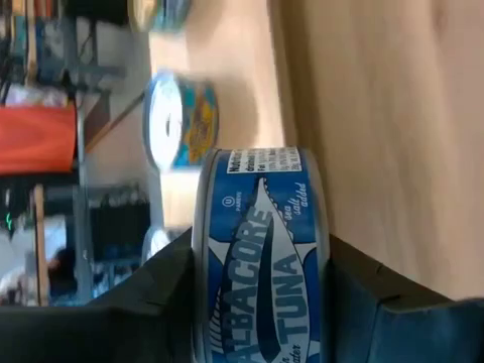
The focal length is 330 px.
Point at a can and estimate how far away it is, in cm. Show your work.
Position in the image: (260, 236)
Edges: (195, 255), (329, 255)
Apparent size = 329 − 195 = 134 px
Actual size ≈ 3.2 cm
Depth = focal length × actual size ÷ apparent size = 330 × 3.2 ÷ 134 = 7.9 cm
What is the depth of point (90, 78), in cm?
361.1
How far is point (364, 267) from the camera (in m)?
0.074
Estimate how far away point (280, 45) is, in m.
0.211
